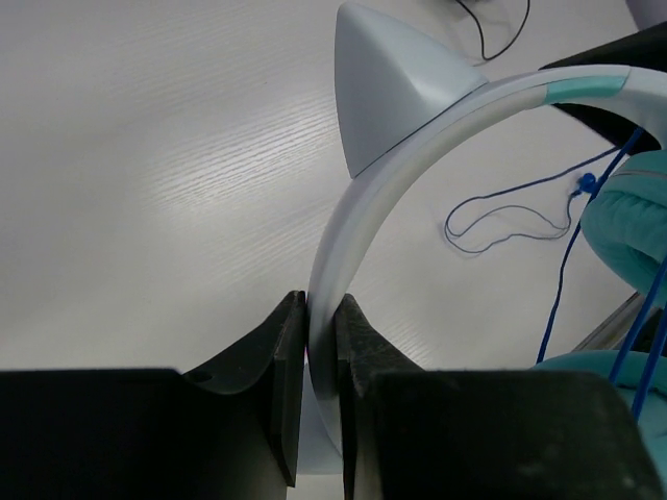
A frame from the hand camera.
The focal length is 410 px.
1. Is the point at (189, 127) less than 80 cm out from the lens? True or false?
True
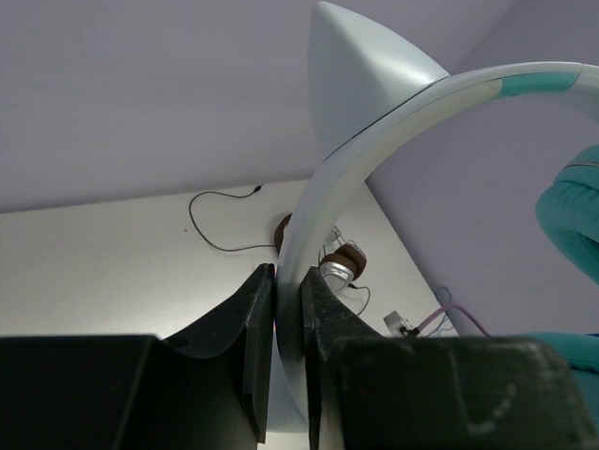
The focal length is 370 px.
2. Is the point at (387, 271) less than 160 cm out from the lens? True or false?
True
